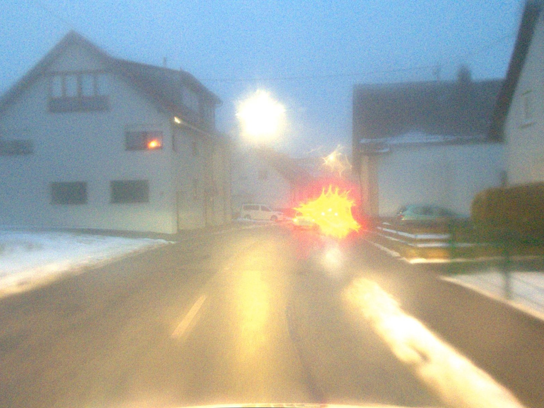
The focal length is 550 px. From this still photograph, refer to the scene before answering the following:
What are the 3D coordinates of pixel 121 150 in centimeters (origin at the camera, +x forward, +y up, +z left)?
(2838, 267, 782)

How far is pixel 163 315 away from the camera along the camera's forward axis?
742 centimetres

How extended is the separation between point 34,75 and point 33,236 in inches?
563

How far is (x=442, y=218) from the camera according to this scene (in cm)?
2427

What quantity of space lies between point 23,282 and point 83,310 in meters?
2.68

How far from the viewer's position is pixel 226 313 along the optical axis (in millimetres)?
7608

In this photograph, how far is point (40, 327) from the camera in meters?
6.60

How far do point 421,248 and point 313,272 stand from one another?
2748mm

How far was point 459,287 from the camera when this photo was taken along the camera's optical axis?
9593mm

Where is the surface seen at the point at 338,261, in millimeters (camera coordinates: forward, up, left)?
(14734, -1459, -1765)

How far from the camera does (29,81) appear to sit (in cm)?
2853

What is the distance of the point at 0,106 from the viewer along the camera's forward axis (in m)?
28.6

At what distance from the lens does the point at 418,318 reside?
7.12m

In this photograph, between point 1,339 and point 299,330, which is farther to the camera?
point 299,330

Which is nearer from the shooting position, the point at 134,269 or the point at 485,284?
the point at 485,284

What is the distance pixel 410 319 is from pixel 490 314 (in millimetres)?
1200

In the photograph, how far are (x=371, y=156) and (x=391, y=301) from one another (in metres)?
23.6

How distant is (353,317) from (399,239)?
29.9 ft

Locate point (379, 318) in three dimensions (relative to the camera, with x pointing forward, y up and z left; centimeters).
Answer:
(750, -148, -145)

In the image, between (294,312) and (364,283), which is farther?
(364,283)

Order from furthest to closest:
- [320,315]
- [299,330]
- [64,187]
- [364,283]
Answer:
[64,187], [364,283], [320,315], [299,330]

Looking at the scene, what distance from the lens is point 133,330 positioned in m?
6.55

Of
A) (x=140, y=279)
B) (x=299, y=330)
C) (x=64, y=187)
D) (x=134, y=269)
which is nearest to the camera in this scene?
(x=299, y=330)
